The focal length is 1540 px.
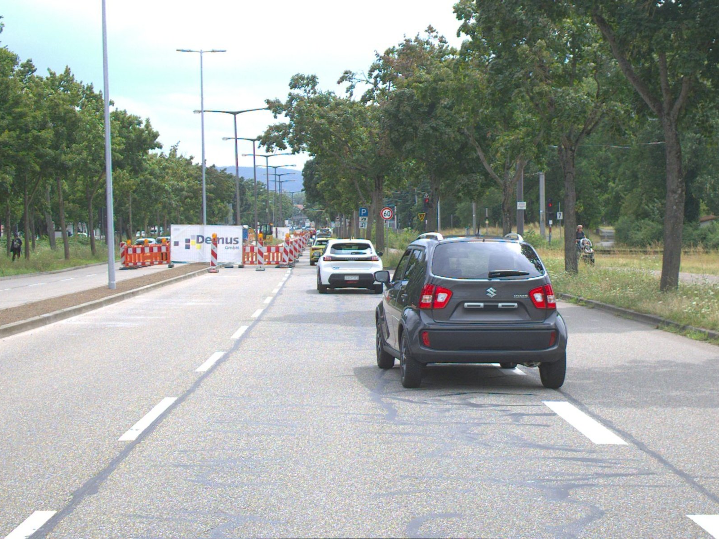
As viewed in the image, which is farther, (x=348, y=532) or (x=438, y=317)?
(x=438, y=317)

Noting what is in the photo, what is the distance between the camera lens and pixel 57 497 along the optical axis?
29.6ft

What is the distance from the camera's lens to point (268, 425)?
12.4 m

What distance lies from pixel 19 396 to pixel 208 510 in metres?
6.50

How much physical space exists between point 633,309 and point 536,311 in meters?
16.2

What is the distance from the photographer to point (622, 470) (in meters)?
10.2

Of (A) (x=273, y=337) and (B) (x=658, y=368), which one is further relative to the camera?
(A) (x=273, y=337)

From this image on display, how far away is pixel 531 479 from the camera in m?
9.79

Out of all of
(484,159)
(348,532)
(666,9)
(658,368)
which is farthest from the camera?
(484,159)

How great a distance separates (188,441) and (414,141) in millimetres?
55093

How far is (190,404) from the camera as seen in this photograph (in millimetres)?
13998

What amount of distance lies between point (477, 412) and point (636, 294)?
71.8 ft

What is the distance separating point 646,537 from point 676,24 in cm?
2322

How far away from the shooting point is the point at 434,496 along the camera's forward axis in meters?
9.10

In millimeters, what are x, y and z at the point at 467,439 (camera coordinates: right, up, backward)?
(816, -1283, -11693)

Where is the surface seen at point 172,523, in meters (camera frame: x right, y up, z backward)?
(-0.99, -1.34, -8.18)

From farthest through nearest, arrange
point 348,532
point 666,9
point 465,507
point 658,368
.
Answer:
point 666,9 → point 658,368 → point 465,507 → point 348,532

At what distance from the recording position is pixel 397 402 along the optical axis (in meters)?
14.3

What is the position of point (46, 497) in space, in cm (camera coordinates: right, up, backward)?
(-183, -132, -898)

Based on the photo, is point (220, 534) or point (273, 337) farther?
point (273, 337)

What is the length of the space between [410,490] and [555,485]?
89cm

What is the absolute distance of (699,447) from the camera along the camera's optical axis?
11.4 m

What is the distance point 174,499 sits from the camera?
8.93m
